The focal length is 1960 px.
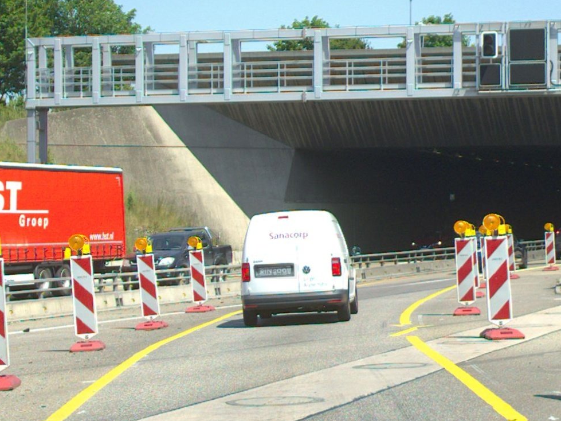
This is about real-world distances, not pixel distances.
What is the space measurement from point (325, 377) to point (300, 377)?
34 cm

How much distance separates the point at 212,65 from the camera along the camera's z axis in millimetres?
77833

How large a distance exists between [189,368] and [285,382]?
9.97 ft

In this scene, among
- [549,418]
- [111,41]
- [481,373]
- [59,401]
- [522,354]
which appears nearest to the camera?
[549,418]

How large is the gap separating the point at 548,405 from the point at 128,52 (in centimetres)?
6442

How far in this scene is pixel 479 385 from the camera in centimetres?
1709

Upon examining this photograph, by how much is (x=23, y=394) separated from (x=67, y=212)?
40.8m

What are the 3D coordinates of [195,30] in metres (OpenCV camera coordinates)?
(-3.30, -6.94, 76.63)

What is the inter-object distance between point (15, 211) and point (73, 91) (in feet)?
76.0

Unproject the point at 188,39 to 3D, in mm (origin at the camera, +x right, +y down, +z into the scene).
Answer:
(-3642, -6732, 78129)

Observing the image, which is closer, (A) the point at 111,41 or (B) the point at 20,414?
(B) the point at 20,414

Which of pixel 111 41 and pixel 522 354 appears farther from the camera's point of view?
pixel 111 41

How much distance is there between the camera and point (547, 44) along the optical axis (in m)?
73.0

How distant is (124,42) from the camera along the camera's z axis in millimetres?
78836

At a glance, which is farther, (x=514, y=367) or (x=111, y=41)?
(x=111, y=41)

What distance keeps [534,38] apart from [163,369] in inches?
2125

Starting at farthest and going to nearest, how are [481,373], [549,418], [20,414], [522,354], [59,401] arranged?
[522,354] > [481,373] > [59,401] > [20,414] > [549,418]

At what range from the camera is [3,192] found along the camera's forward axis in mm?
54915

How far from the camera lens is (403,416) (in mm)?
14607

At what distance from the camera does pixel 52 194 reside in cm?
5777

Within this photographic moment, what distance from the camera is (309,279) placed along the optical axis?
30719mm

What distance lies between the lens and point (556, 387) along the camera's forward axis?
56.0ft

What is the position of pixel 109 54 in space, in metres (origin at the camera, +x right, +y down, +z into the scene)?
(-6.75, -6.13, 77.76)
